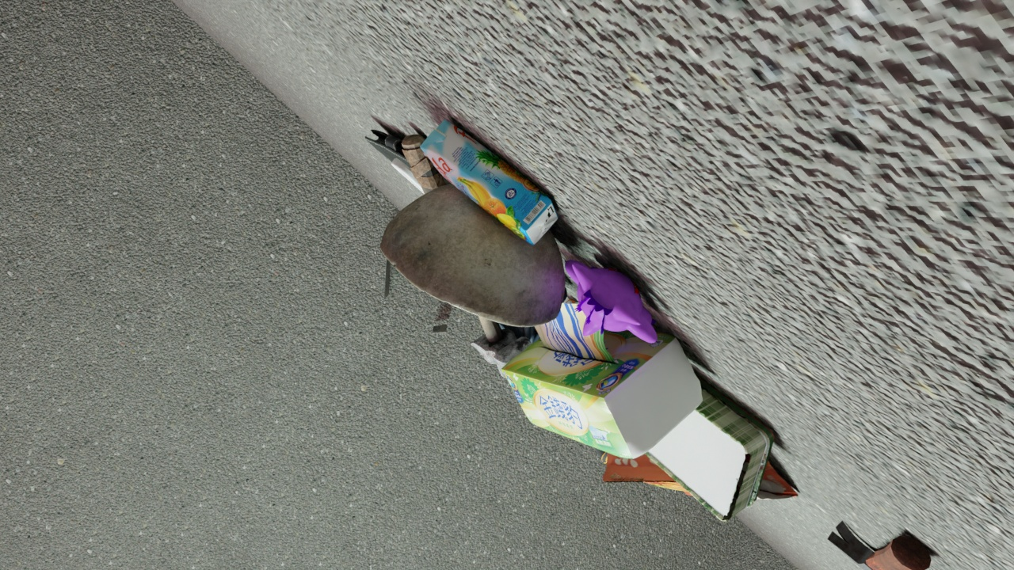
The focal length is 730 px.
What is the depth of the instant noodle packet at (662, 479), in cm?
92.7
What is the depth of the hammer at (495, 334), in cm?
87.3
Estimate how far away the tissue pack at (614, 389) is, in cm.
73.2
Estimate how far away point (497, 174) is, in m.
0.582
